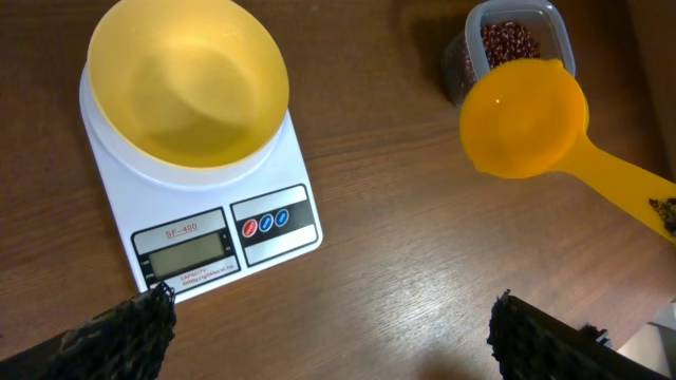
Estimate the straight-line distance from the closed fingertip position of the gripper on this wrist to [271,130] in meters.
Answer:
0.173

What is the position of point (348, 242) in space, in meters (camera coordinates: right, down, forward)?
(0.009, 0.052, 0.347)

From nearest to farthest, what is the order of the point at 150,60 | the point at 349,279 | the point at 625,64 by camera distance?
the point at 150,60
the point at 349,279
the point at 625,64

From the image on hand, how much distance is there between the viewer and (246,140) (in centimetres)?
25.7

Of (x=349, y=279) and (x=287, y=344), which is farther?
(x=349, y=279)

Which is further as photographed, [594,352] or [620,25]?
[620,25]

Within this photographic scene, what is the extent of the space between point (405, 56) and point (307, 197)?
8.48 inches

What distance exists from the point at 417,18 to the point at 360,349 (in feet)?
1.263

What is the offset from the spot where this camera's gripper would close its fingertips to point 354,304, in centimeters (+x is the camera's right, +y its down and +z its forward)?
(1.7, 8.1, 24.8)

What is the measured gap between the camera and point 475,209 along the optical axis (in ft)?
1.399

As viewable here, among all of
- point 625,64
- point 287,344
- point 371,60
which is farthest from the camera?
point 625,64

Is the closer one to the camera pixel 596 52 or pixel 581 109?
pixel 581 109

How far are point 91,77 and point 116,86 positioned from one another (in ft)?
0.093

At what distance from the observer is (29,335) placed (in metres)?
0.236

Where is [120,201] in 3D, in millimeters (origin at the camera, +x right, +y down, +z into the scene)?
(-158, 8, 247)

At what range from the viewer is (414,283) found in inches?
14.84

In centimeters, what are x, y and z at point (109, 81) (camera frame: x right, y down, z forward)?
(-14.3, -6.8, 21.2)

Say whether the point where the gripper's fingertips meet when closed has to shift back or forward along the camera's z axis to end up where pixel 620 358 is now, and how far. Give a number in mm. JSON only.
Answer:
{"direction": "back", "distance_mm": 33}

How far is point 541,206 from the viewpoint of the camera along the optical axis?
48.0 centimetres

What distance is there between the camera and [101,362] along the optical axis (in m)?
0.067

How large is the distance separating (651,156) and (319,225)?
0.678 m

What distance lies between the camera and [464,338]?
0.400m

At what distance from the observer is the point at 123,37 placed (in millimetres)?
214

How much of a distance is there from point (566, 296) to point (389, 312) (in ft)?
0.994

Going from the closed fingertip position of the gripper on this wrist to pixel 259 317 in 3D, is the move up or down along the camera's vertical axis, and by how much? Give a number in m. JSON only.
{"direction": "down", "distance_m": 0.079}

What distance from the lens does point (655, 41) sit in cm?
62.4

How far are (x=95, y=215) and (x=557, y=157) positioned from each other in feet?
1.027
